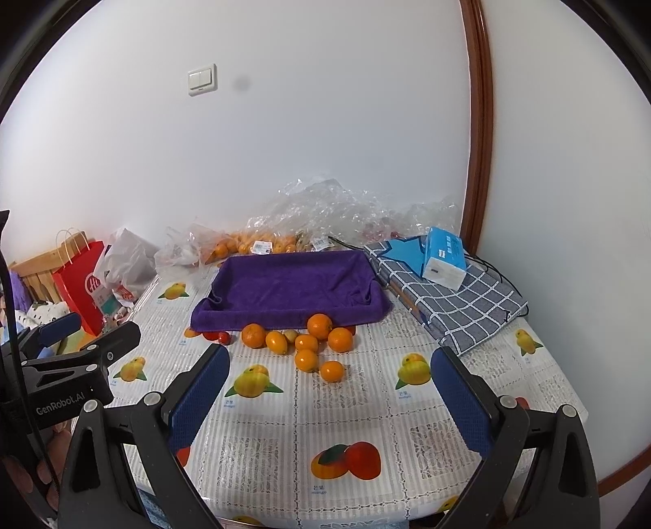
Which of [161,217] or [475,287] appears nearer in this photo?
[475,287]

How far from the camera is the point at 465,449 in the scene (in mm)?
227

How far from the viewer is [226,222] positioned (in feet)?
2.330

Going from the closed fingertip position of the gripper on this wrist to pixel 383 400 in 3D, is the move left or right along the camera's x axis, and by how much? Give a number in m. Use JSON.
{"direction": "right", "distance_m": 0.071}

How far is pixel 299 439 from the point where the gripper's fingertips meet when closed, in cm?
21.9

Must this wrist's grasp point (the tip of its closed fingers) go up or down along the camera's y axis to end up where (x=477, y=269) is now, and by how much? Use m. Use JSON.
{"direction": "up", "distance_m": 0.055}

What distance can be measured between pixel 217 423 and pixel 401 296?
390mm

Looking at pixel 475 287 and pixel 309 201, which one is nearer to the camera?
pixel 475 287

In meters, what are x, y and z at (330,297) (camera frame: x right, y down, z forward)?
(0.001, 0.041, 0.493)

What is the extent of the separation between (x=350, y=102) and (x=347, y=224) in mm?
348

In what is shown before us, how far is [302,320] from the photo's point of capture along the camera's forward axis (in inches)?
16.73

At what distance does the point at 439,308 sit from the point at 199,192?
70.9 centimetres

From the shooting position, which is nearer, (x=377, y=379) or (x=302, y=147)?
(x=377, y=379)

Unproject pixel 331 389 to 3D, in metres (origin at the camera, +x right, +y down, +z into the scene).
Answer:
(0.002, 0.160, 0.330)

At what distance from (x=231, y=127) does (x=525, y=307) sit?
874 mm

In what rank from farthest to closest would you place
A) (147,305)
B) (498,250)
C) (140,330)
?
(498,250) → (147,305) → (140,330)

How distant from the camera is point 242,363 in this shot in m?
0.369

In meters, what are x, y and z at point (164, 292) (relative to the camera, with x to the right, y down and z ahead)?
(-0.409, 0.038, 0.522)

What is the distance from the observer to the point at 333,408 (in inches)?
11.92

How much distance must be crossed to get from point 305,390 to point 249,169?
59.0 cm

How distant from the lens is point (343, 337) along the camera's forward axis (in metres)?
0.382

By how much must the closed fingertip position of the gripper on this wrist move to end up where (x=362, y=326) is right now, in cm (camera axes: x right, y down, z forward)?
(5.5, 5.1, 30.7)

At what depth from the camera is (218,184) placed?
0.648 metres

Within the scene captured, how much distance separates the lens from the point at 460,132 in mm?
596

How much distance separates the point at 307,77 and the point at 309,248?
473mm

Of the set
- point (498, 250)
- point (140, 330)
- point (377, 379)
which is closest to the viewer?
point (377, 379)

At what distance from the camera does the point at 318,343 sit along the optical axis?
39.0cm
